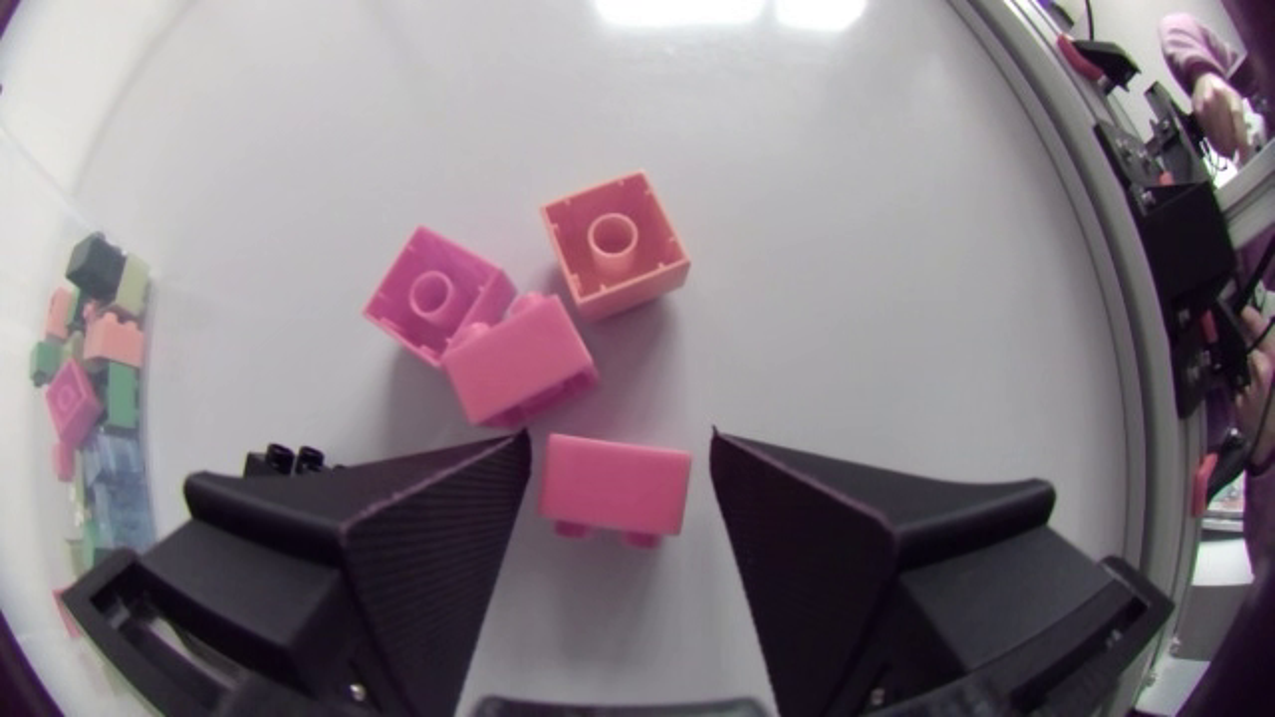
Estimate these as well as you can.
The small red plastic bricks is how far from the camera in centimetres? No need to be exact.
9 centimetres
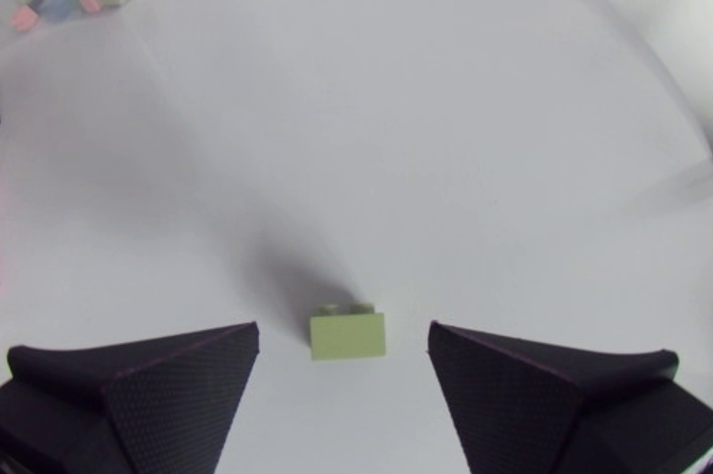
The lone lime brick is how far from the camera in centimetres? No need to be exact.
13 centimetres
